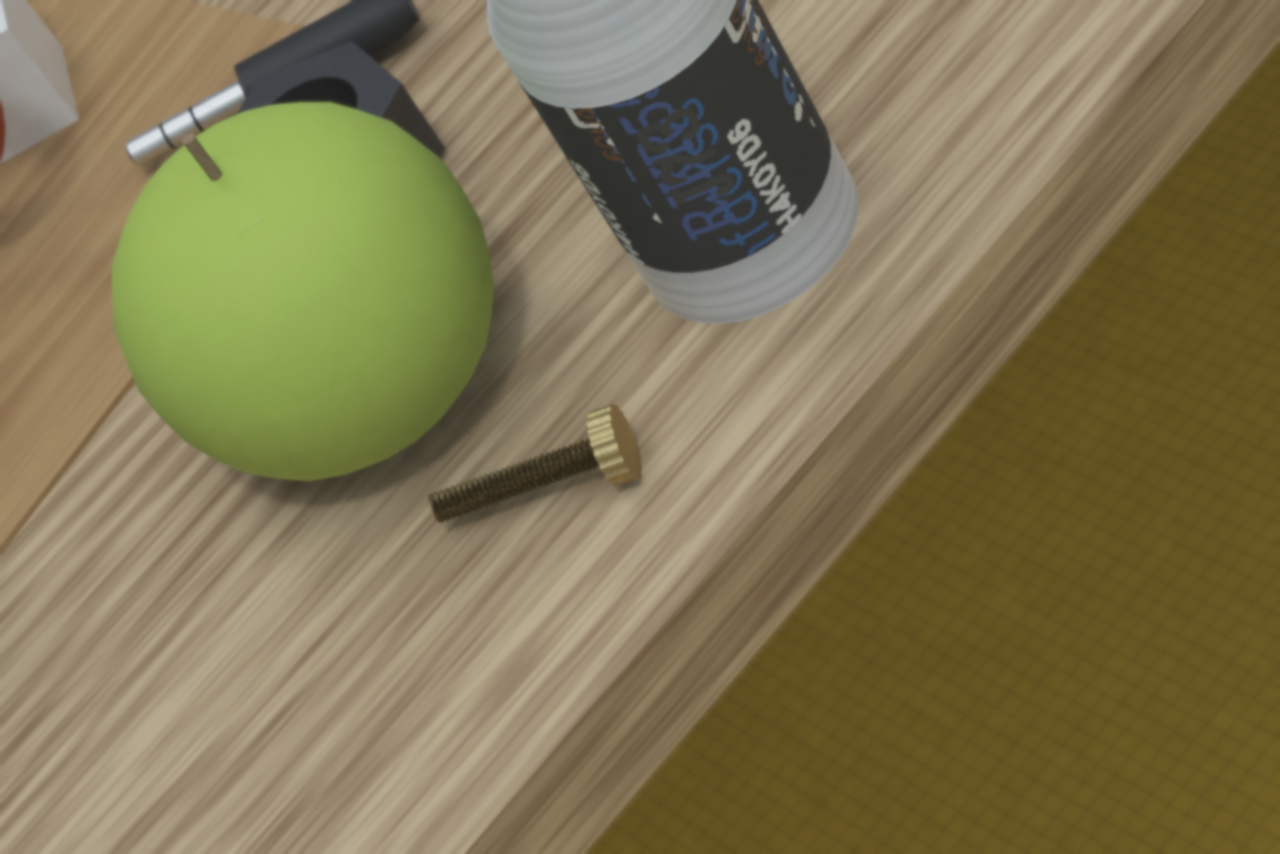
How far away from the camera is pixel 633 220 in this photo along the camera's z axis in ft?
1.780

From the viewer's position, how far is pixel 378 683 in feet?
1.770

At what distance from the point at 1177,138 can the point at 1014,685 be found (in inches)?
33.89

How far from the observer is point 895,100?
0.578m

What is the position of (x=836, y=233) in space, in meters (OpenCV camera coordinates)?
(0.036, -0.036, 0.556)

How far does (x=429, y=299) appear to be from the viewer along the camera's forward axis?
538 mm

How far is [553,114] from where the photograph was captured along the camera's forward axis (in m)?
0.526

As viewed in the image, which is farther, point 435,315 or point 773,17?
point 773,17

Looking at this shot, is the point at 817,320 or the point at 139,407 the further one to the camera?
the point at 139,407

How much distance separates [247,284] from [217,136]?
0.120 feet

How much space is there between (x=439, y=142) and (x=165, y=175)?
0.085 meters

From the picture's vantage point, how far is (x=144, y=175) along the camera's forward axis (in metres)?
0.660

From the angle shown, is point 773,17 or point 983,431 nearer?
point 773,17

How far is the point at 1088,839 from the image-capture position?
134.3 cm

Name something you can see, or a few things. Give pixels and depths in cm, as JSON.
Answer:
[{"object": "bolt", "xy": [544, 470], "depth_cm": 54.3}]

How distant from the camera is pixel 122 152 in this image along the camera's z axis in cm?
66.9

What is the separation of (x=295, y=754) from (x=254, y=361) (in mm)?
71

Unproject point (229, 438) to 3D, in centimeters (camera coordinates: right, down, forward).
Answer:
(-7.5, 0.2, 54.4)
